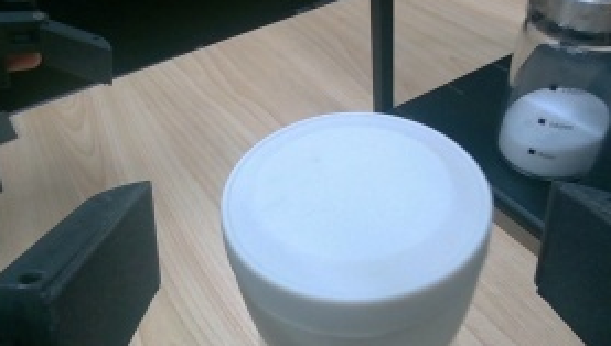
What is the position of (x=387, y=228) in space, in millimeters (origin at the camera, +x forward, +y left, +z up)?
(95, -16, -11)

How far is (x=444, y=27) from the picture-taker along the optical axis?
0.447 metres

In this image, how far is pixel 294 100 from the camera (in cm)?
38.3

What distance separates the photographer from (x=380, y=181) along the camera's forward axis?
0.104 metres

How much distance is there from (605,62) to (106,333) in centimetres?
23.4

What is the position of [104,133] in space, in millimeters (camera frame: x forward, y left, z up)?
(376, 158, 31)

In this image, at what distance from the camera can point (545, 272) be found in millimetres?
99

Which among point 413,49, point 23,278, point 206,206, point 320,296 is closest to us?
point 23,278

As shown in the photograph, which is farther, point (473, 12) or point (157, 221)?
point (473, 12)

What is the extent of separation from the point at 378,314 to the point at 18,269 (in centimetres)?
5.7

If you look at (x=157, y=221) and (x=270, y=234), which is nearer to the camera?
(x=270, y=234)

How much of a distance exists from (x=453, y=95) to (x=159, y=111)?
22.9 centimetres

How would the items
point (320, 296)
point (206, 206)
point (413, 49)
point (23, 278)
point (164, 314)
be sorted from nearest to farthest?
point (23, 278)
point (320, 296)
point (164, 314)
point (206, 206)
point (413, 49)

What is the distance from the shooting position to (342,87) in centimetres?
39.0

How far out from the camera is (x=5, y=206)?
1.064ft

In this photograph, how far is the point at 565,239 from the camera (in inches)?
3.63

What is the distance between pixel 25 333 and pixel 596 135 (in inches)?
10.59

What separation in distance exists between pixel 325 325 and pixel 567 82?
201mm

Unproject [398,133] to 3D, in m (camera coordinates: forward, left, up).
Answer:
(0.115, -0.022, 0.009)

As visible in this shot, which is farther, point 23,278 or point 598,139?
point 598,139

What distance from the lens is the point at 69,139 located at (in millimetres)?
374

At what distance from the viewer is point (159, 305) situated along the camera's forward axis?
0.251 m
